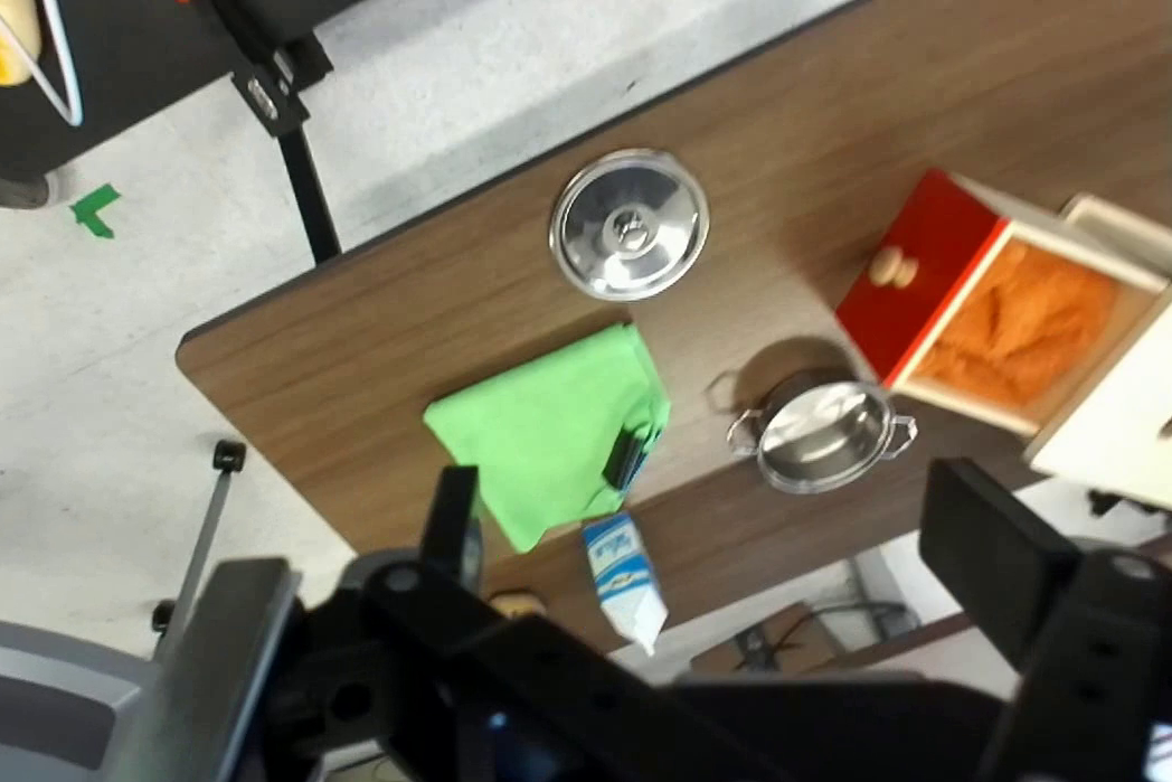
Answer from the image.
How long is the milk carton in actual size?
10.9 centimetres
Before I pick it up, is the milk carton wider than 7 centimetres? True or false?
false
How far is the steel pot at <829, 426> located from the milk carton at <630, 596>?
19.1 centimetres
